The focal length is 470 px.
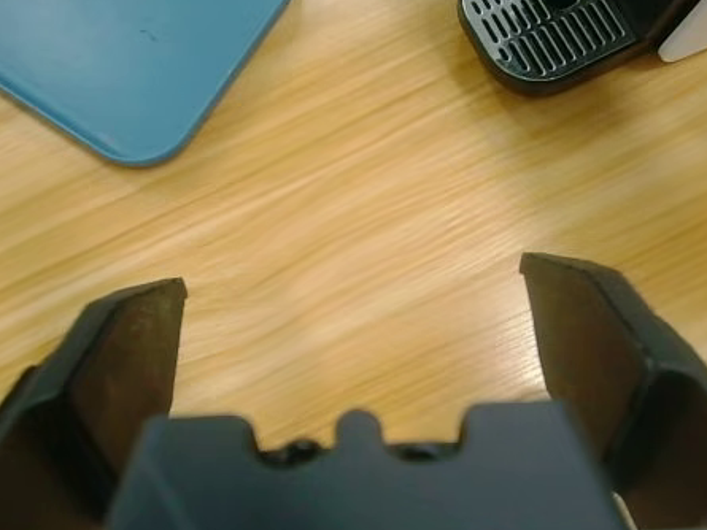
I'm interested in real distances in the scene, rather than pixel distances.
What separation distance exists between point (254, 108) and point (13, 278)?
0.550ft

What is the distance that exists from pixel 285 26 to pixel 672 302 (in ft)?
0.88

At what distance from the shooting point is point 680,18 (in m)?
0.25

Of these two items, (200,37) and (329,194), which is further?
(200,37)

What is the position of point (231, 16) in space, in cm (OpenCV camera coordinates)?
(-7.2, -14.5, 29.4)

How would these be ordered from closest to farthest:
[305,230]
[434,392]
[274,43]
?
1. [434,392]
2. [305,230]
3. [274,43]

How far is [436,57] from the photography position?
287mm

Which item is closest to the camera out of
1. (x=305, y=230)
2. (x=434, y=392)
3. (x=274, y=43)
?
(x=434, y=392)

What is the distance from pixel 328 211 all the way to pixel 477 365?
0.389 feet

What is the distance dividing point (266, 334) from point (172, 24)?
0.19 m

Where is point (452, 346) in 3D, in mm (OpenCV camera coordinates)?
(54, 44, 253)

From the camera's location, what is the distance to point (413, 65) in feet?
0.94

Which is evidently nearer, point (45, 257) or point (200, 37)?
point (45, 257)

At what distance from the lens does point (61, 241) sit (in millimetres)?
271

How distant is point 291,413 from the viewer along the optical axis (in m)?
0.25

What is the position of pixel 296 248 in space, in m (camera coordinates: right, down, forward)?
(-0.032, -0.009, 0.266)

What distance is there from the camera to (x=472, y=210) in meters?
0.27

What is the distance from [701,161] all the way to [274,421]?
27.7 centimetres

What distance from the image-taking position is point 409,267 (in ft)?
0.86

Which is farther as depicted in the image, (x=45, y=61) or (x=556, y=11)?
(x=45, y=61)

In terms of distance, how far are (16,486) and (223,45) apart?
0.909 feet

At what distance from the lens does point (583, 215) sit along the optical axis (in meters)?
0.27

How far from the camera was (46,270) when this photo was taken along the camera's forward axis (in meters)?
0.27
